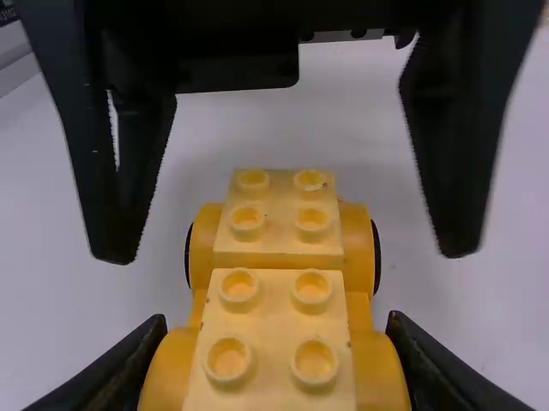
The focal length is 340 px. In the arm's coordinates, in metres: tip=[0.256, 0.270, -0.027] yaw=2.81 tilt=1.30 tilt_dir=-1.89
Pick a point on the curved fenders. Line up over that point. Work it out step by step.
Curved fenders: at (205, 247)
Spot straight below the gripper: (277, 332)
Error right in the picture ≈ -0.021 m
Error up in the picture ≈ 0.019 m
Picture right, in the arm's axes = (cos(yaw), sin(yaw)) = (cos(2.81), sin(2.81)) = (-0.946, 0.326)
Picture up, in the arm's axes = (-sin(yaw), cos(yaw)) = (-0.326, -0.946)
Move = error right × picture right + error up × picture up = -0.021 × (-0.946, 0.326) + 0.019 × (-0.326, -0.946) = (0.014, -0.025) m
New position = tip + move = (0.256, 0.270) + (0.014, -0.025) = (0.270, 0.245) m
Length of the move = √(0.014² + (-0.025)²) = 0.029 m
Lined up before the move (within 0.02 m)? 0.029 ≥ 0.02, so no
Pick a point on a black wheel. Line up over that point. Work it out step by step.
Black wheel: at (377, 255)
Spot straight below the gripper: (277, 332)
Error right in the picture ≈ 0.032 m
Error up in the picture ≈ 0.022 m
Picture right, in the arm's axes = (cos(yaw), sin(yaw)) = (cos(2.81), sin(2.81)) = (-0.946, 0.326)
Picture up, in the arm's axes = (-sin(yaw), cos(yaw)) = (-0.326, -0.946)
Move = error right × picture right + error up × picture up = 0.032 × (-0.946, 0.326) + 0.022 × (-0.326, -0.946) = (-0.037, -0.010) m
New position = tip + move = (0.256, 0.270) + (-0.037, -0.010) = (0.219, 0.260) m
Length of the move = √((-0.037)² + (-0.010)²) = 0.038 m
Lined up before the move (within 0.02 m)? 0.038 ≥ 0.02, so no
